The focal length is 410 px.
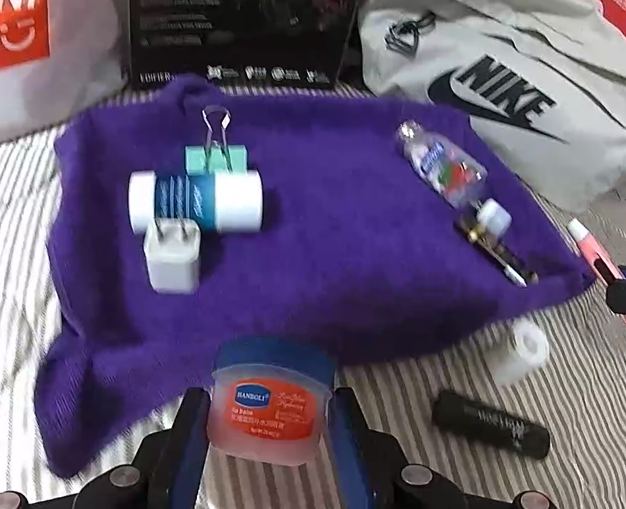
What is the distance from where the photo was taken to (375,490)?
0.069 m

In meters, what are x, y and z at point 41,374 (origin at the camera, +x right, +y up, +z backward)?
(-0.105, -0.045, -0.126)

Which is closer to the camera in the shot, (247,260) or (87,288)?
(87,288)

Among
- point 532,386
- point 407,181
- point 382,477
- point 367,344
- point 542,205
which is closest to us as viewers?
point 382,477

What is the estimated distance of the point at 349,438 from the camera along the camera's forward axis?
0.291 feet

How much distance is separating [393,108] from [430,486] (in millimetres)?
329

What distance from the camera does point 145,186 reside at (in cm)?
20.9

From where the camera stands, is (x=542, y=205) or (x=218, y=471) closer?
(x=218, y=471)

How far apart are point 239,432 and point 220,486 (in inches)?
3.18

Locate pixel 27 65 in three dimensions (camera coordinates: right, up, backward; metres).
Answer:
(-0.201, 0.147, -0.218)

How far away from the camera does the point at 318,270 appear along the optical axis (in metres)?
0.239

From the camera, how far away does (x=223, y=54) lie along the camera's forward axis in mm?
345

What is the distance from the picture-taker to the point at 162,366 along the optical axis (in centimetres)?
15.3

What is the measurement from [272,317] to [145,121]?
173mm

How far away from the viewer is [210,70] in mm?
355

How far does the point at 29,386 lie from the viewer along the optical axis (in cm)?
16.0

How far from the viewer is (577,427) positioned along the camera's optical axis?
21.1cm

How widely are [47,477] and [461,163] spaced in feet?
1.102

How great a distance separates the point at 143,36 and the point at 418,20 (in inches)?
10.46

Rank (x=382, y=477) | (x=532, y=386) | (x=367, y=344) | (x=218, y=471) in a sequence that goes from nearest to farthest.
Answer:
(x=382, y=477) → (x=218, y=471) → (x=367, y=344) → (x=532, y=386)

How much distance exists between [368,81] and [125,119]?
26.5 cm

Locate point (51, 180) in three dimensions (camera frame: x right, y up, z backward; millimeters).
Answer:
(-192, 60, -252)

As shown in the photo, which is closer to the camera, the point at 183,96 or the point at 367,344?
the point at 367,344
